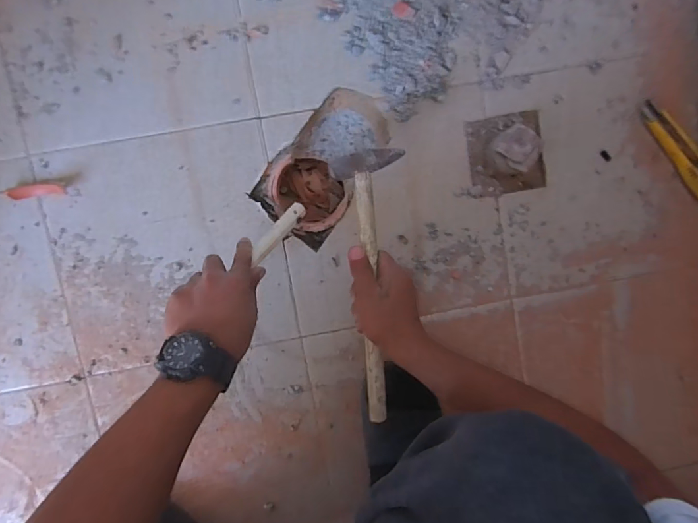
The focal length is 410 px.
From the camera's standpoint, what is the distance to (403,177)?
56.2 centimetres

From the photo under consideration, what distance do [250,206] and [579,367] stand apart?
0.53m

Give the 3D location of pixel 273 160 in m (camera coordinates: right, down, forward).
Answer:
(-0.102, -0.135, 0.564)

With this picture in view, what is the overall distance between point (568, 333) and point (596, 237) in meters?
0.14

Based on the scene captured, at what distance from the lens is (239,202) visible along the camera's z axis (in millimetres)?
559

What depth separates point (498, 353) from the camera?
0.59 m

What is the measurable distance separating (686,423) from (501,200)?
44.5cm

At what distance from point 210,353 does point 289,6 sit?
451 millimetres

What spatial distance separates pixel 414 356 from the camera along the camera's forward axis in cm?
42.8

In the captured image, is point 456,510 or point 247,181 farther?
point 247,181

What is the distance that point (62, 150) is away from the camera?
0.55m

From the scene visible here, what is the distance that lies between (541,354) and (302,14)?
22.53 inches

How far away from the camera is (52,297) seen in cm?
56.2

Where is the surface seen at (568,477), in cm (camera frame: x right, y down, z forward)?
(10.1, 10.0, 18.6)

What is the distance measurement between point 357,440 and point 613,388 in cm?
38.8

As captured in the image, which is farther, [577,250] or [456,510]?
[577,250]

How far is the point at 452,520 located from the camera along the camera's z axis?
7.56 inches

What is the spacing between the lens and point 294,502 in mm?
604

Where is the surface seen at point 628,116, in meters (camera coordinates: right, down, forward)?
(0.391, -0.202, 0.582)

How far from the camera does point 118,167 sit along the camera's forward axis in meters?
0.55
